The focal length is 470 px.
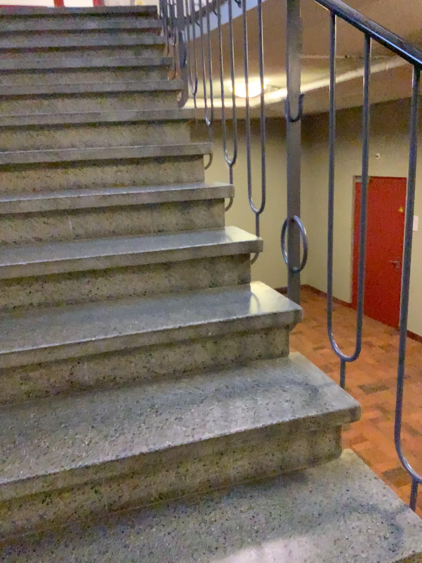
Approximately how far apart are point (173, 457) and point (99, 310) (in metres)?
0.60

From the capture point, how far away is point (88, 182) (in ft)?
6.65

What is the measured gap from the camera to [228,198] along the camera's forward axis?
1.93 m

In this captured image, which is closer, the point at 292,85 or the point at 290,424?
the point at 290,424

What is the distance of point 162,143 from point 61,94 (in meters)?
0.76

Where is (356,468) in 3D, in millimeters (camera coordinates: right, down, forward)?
(373, 493, 1197)

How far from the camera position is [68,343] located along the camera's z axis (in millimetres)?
1268

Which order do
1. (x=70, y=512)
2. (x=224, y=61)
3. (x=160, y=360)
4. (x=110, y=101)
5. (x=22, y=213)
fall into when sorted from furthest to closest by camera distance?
(x=110, y=101) → (x=224, y=61) → (x=22, y=213) → (x=160, y=360) → (x=70, y=512)

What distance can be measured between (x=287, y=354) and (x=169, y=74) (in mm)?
2031

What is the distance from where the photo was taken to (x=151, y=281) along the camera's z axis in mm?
1612

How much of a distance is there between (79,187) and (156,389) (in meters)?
1.08

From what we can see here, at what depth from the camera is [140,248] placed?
1657mm

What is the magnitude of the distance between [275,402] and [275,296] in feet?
1.36

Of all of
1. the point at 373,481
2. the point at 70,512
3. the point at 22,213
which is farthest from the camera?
the point at 22,213

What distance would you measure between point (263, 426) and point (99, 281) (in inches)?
29.4

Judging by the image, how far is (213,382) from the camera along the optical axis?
135 cm

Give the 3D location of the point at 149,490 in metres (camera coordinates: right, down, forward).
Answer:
(-0.14, 0.51, 1.12)

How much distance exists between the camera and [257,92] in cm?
165

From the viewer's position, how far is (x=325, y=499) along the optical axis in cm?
110

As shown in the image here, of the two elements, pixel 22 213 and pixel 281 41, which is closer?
pixel 281 41

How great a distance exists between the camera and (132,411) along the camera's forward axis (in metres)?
1.21

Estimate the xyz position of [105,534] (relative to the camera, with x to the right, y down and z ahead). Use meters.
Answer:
(-0.23, 0.57, 1.03)
